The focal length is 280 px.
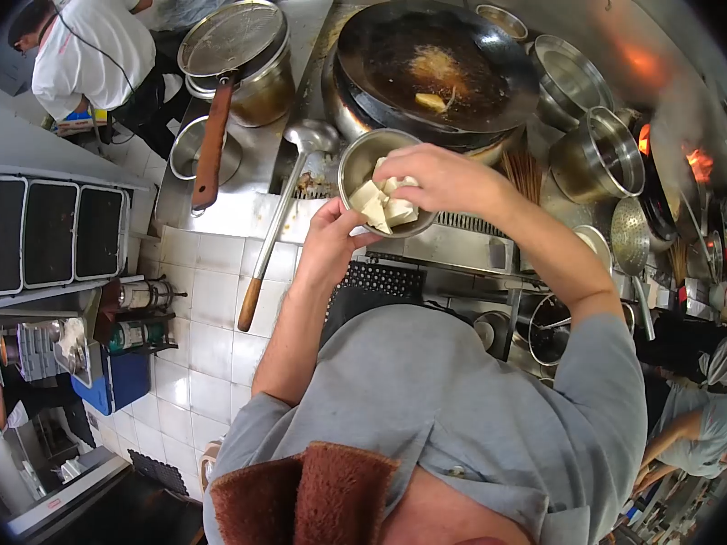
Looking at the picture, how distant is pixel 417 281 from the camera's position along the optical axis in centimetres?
132.7

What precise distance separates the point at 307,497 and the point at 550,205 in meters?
0.773

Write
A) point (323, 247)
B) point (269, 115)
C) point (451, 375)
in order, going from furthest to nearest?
point (269, 115) → point (323, 247) → point (451, 375)

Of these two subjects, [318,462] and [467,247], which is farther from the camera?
[467,247]

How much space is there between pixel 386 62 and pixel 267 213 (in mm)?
420

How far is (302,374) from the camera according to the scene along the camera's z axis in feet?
1.197

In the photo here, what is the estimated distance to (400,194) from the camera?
0.331 meters

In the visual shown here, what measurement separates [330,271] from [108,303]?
109.1cm

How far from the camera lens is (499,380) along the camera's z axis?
247 mm

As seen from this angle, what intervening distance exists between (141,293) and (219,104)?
3.670ft

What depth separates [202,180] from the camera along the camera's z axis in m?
0.292

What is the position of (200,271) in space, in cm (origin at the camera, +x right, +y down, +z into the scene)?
(-85.7, -0.7, 129.5)

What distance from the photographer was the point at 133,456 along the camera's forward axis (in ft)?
3.800

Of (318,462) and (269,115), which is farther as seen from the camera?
(269,115)

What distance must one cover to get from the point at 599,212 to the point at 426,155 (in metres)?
0.716

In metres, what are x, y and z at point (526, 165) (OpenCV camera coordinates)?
(0.390, -0.256, 0.546)

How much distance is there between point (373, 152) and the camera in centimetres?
39.6

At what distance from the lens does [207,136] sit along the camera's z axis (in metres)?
0.318

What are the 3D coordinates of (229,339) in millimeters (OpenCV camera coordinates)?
(-700, 352, 1312)

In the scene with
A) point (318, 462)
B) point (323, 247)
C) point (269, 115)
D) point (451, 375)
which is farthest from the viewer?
point (269, 115)

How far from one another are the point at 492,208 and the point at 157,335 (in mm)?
1569

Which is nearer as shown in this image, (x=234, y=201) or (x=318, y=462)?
(x=318, y=462)

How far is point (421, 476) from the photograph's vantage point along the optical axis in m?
0.157
